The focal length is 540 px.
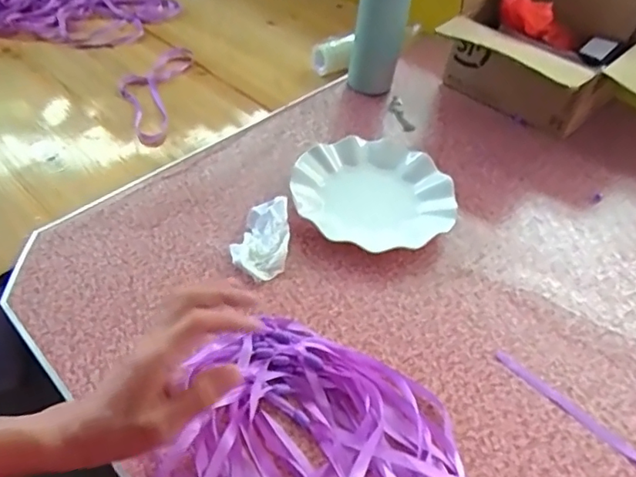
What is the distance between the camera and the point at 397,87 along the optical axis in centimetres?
81.8

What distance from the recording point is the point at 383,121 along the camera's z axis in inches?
29.68

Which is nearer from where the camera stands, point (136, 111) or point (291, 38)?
point (136, 111)

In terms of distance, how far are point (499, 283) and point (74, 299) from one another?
43.3 centimetres

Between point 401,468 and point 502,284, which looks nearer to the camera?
point 401,468

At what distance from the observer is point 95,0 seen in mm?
1017

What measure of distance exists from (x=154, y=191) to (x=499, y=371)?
41.6 cm

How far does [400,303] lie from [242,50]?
56.8 cm

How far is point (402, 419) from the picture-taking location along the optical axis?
46.8cm

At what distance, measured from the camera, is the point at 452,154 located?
0.73 m

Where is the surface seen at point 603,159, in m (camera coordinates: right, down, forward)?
(0.370, -0.104, 0.751)

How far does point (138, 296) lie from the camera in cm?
53.1

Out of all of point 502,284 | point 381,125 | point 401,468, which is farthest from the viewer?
point 381,125

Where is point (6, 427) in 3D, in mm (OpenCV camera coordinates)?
(-217, 132, 360)

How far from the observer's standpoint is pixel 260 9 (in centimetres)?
99.5

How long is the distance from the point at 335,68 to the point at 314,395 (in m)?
0.57

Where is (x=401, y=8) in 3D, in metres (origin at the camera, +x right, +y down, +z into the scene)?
(0.107, -0.300, 0.720)

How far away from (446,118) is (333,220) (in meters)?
0.29

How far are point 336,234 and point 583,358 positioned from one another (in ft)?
0.86

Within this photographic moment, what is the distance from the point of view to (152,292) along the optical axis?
53.6 cm

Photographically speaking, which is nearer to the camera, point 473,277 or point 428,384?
point 428,384

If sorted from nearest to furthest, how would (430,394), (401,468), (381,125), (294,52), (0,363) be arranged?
(401,468) → (430,394) → (381,125) → (294,52) → (0,363)

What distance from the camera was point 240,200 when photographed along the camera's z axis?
63.3 cm
